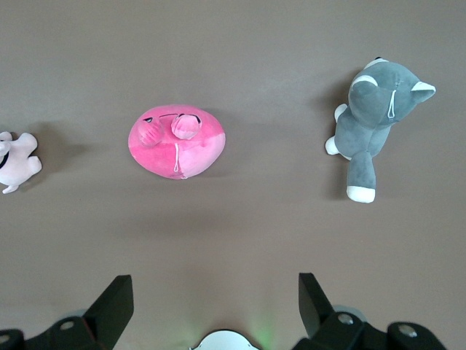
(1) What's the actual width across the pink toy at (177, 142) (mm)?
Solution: 187 mm wide.
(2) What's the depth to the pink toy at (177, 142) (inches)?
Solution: Roughly 19.5 in from the viewpoint.
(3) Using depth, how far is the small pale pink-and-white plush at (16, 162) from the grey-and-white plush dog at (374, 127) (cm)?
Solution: Around 74.2 cm, point to point.
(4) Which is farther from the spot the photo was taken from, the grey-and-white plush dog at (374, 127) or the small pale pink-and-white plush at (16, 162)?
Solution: The farther one is the small pale pink-and-white plush.
